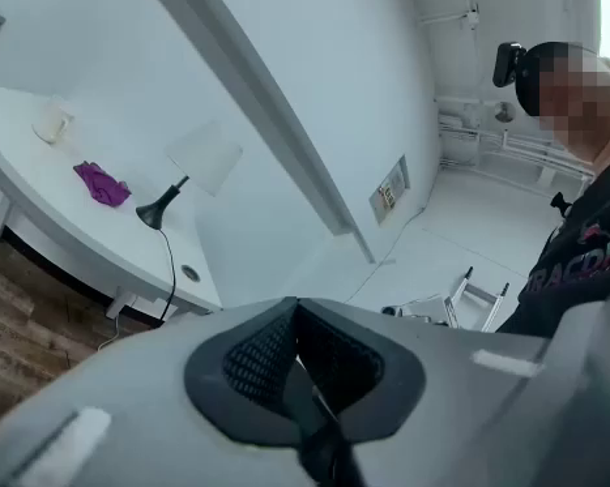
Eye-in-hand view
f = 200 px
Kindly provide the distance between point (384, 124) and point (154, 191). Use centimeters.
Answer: 143.3 cm
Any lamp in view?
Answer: yes
